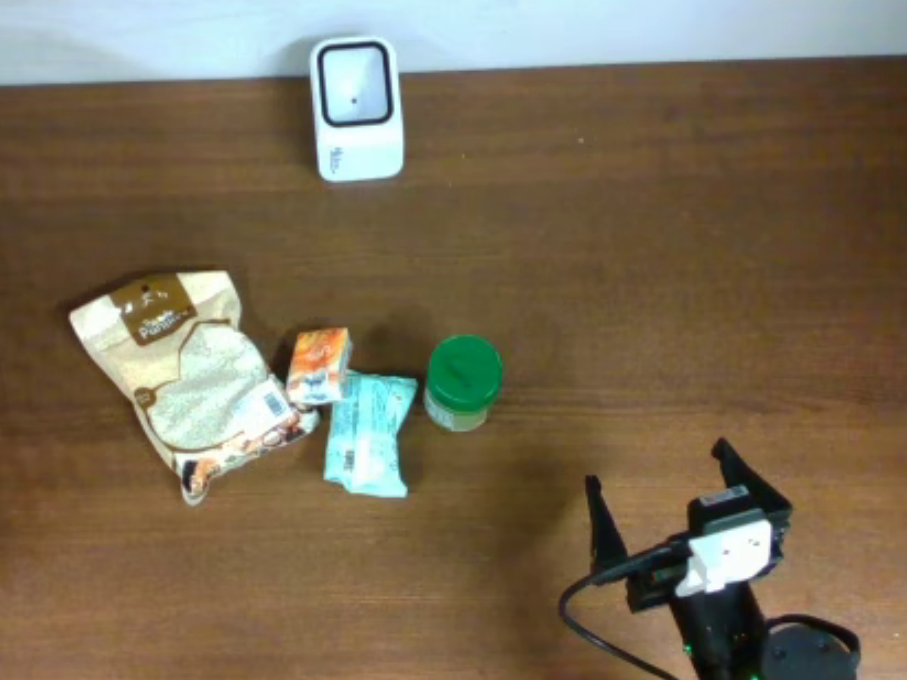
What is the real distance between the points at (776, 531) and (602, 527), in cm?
12.6
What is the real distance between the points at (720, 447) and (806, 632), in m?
0.178
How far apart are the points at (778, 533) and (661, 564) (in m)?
0.104
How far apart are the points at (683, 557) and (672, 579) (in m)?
0.017
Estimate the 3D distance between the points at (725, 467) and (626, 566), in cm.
12.4
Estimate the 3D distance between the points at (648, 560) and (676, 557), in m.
0.020
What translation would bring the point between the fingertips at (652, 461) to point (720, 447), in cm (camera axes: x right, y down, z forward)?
4.7, -1.1, -1.3
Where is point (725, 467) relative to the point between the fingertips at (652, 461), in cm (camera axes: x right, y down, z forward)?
5.4, 0.5, -0.5
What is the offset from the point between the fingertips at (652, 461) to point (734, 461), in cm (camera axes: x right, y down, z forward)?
5.3, -0.2, -2.5
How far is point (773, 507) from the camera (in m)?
0.705
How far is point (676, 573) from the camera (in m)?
0.696
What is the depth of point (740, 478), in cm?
73.2
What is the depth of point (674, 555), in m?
0.699
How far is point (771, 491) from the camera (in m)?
0.715
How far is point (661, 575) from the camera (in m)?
0.695
